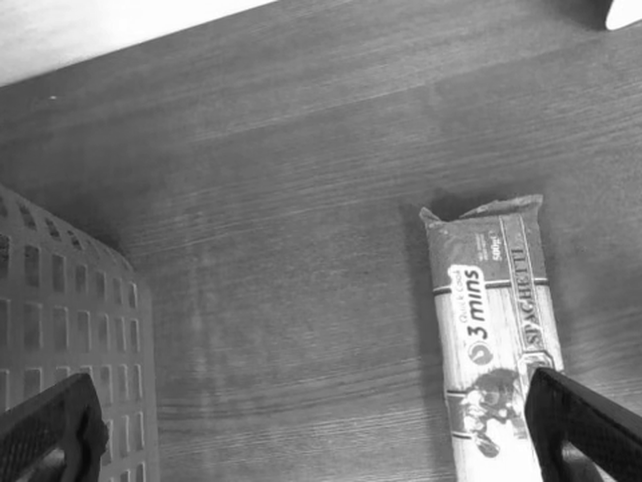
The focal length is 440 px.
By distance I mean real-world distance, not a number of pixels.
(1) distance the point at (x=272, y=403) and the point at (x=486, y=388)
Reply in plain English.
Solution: Roughly 17.2 cm in a straight line.
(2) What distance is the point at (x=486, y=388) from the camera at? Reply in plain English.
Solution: It's 30.7 cm away.
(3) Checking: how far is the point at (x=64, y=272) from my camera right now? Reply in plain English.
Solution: It's roughly 27.3 cm from the lens.
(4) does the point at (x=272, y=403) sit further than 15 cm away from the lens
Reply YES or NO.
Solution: YES
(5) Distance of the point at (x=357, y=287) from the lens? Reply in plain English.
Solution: It's about 37.8 cm away.
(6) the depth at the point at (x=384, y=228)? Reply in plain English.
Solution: 38.6 cm, roughly.
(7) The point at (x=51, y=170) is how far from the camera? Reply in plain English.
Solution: 47.3 cm or so.
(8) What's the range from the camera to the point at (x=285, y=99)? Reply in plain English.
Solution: 43.9 cm.
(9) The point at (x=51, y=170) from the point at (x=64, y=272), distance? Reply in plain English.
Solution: Somewhere around 26.0 cm.
